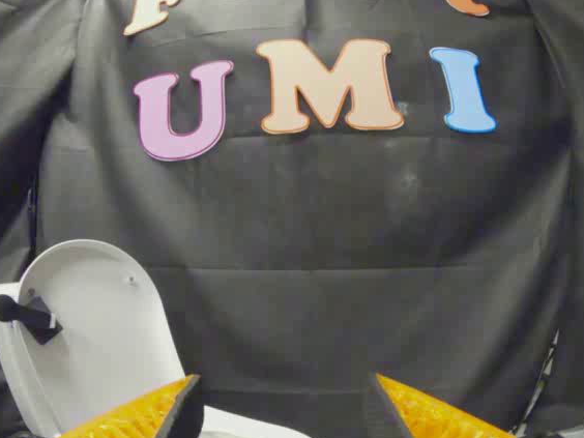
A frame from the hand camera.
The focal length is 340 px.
(1) How far does the wrinkly black cloth wall at x=347, y=258 lie from the point of view of this shot?
[A] 81.6 cm
[B] 25.0 cm
[C] 45.2 cm
[D] 13.9 cm
Solution: A
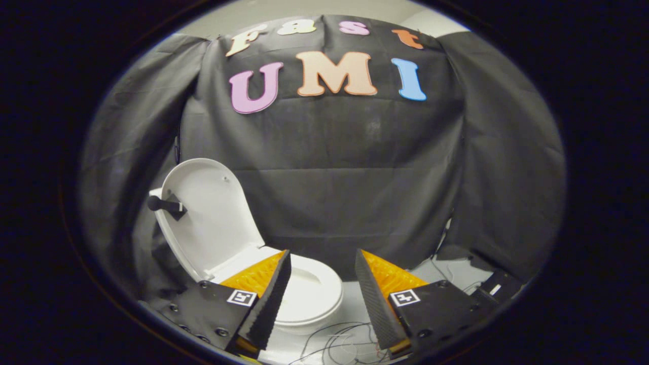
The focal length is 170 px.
(2) How far does point x=361, y=224 lie from the point of view of this shot?
[A] 52.1 cm
[B] 81.2 cm
Solution: B
